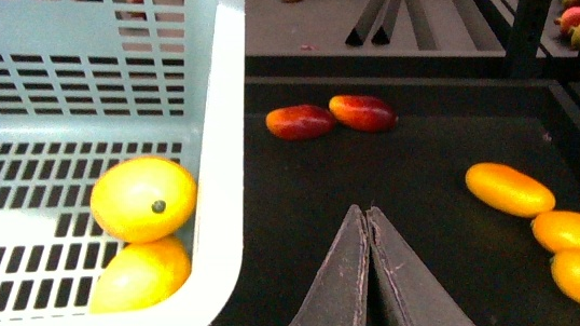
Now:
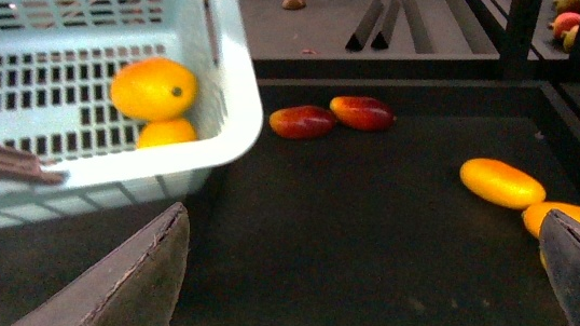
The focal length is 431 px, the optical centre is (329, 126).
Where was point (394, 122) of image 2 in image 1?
[395, 122]
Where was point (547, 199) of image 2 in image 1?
[556, 207]
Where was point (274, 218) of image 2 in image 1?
[270, 226]
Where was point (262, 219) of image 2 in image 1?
[257, 227]
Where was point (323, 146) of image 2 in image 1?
[322, 148]
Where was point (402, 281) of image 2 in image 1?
hidden
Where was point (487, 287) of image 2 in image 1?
[495, 302]
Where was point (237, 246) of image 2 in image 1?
hidden
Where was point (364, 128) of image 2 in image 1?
[365, 129]
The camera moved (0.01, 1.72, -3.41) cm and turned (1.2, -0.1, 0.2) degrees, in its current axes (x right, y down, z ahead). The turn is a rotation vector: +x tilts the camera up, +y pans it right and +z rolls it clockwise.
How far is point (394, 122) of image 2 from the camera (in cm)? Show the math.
Same point in image 1: (395, 122)
Lens distortion: small
Without the rotation = (395, 122) rotated by (-1.2, 0.1, -0.2) degrees = (396, 131)
Disparity in y = 131 − 122 = 9 px, too small to triangulate
Depth by eye ≈ 82.3 cm
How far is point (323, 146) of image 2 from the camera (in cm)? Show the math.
Same point in image 1: (322, 148)
Lens distortion: small
Without the rotation = (322, 148) rotated by (-1.2, 0.1, -0.2) degrees = (323, 157)
Disparity in y = 157 − 146 = 11 px
Pixels from centre = 157 − 126 = 31 px
Depth = (focal length × move down − pixels from centre × move ahead) / disparity = (431 × 1.72 − 31 × (-3.41)) / 11 = (741.32 − (-105.71)) / 11 = 847.03 / 11 = 77.0 cm
